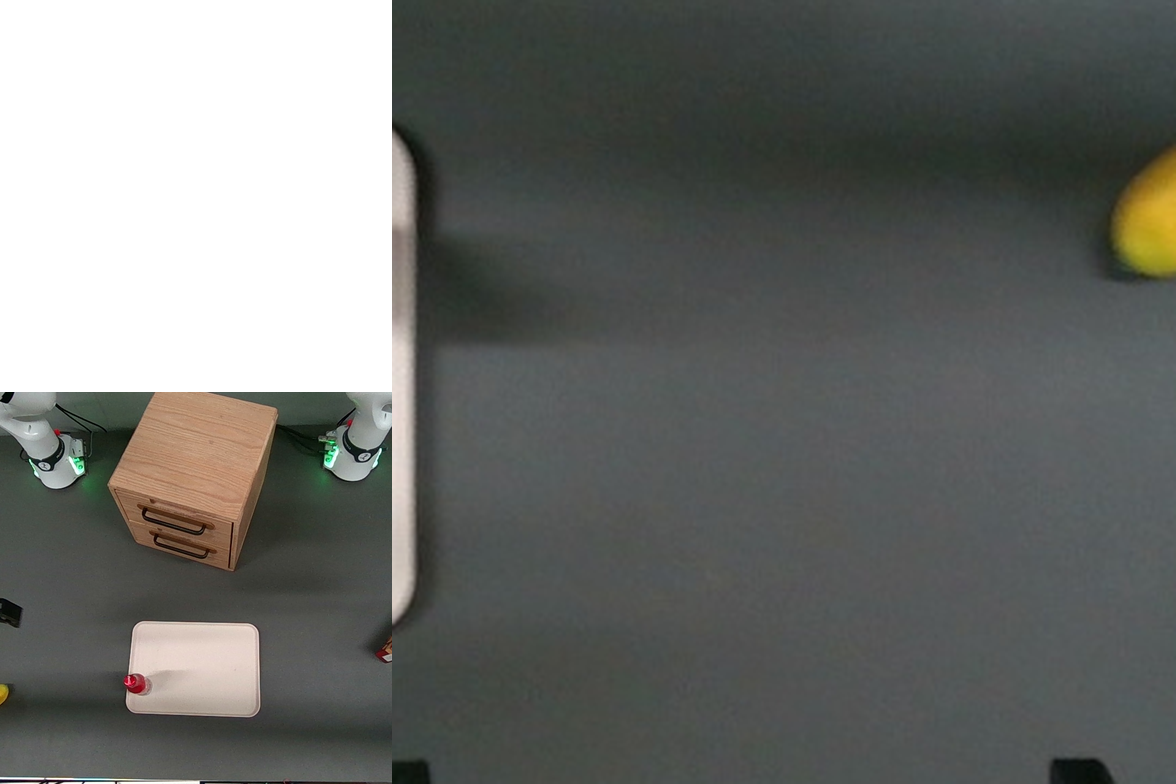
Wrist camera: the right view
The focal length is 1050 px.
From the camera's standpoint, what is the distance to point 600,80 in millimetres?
528

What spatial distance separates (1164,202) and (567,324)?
29.9cm

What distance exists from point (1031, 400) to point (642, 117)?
0.805 feet

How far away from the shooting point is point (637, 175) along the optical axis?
20.93 inches

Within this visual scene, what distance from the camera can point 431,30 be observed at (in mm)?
524

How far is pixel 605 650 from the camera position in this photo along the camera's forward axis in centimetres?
54.9

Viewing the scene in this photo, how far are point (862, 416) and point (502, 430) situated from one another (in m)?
0.186

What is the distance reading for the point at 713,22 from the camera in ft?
1.728

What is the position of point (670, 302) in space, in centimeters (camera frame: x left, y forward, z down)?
(5.8, 53.7, -4.5)

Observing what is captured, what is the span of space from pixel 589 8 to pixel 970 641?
1.247 ft

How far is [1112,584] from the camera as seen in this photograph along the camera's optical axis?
1.815ft

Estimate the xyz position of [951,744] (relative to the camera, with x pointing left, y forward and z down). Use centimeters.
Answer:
(-9.1, 55.8, 19.1)

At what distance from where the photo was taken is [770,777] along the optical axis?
0.557 m

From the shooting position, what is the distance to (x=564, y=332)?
537mm

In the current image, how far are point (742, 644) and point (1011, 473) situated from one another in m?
0.168

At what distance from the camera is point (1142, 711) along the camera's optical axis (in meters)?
0.559

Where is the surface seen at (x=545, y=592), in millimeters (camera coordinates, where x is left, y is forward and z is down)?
(125, 546, 105)

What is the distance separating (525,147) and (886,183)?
0.600ft
